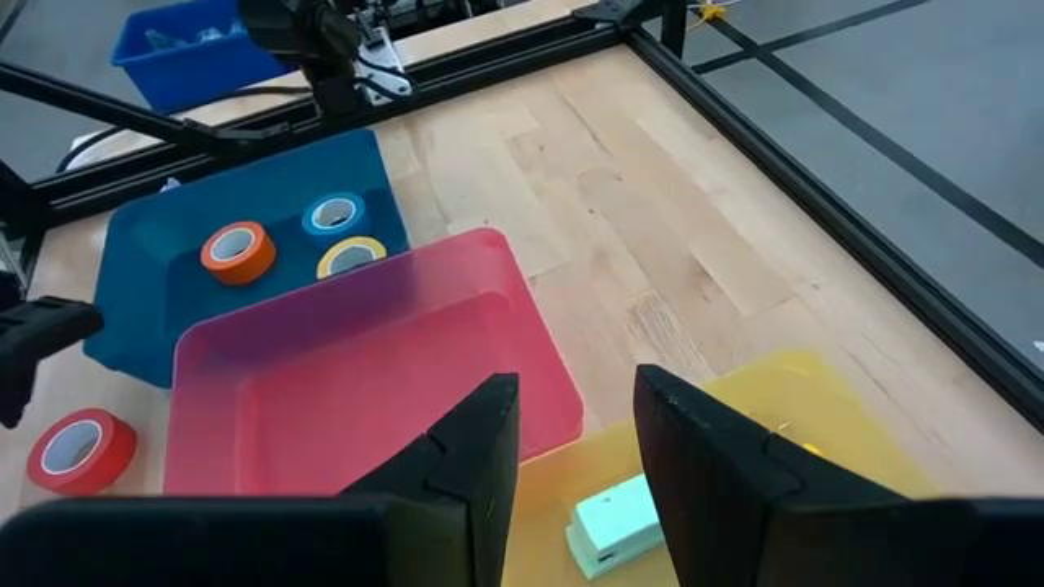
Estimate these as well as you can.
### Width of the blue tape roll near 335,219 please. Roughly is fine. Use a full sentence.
The span of the blue tape roll near 335,219 from edge to edge is 6 cm.

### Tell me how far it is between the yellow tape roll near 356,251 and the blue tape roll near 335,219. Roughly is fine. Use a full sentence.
The distance from the yellow tape roll near 356,251 to the blue tape roll near 335,219 is 7 cm.

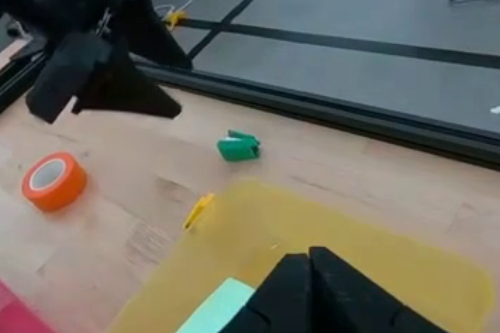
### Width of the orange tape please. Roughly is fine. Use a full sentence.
The span of the orange tape from edge to edge is 6 cm.

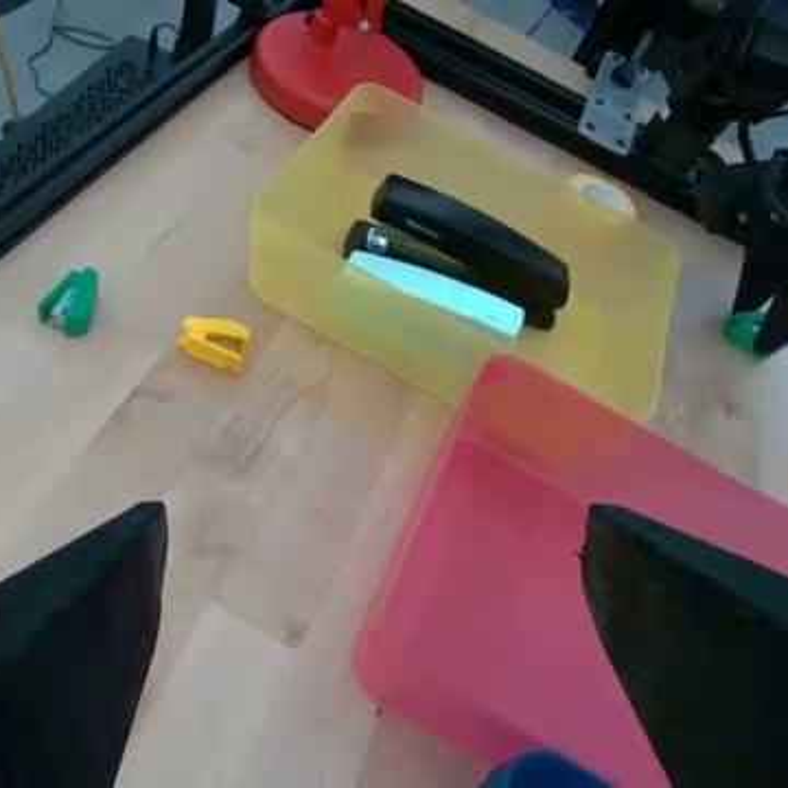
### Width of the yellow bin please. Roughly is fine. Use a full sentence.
The span of the yellow bin from edge to edge is 28 cm.

